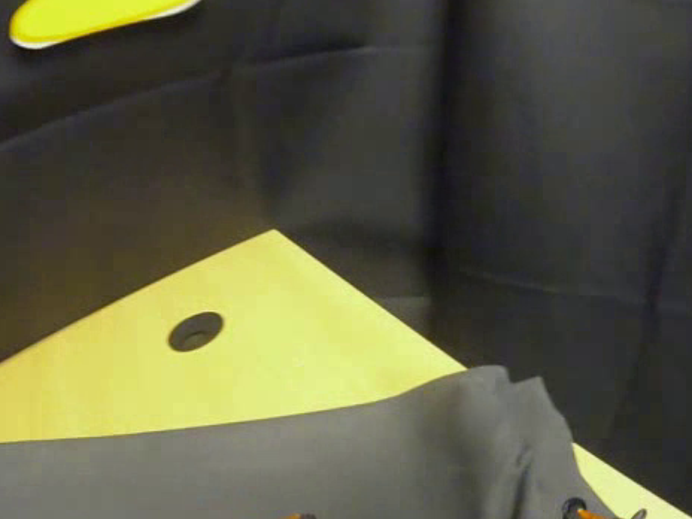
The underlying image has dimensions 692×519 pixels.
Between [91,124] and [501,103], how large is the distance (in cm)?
35.5

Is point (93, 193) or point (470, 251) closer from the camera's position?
point (93, 193)

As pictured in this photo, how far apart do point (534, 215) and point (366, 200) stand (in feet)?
0.575

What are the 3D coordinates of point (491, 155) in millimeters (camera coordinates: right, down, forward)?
(138, -118, 444)

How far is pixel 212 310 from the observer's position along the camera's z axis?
1.249 feet

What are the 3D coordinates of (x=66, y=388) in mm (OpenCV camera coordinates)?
(-234, 107, 331)

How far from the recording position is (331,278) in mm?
396

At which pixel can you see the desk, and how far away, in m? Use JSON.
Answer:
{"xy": [111, 367], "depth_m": 0.343}

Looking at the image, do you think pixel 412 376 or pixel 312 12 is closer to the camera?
pixel 412 376

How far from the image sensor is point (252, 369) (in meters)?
0.312

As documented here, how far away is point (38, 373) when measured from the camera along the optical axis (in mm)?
356

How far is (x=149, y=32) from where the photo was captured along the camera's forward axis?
0.300 metres

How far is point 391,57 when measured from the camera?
0.430m

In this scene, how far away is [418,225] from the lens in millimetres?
531

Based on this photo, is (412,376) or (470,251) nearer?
(412,376)

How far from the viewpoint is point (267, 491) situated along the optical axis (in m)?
0.212

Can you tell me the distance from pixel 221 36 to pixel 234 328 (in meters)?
0.262

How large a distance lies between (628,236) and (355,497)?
0.346 meters

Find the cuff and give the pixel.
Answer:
[536,442]
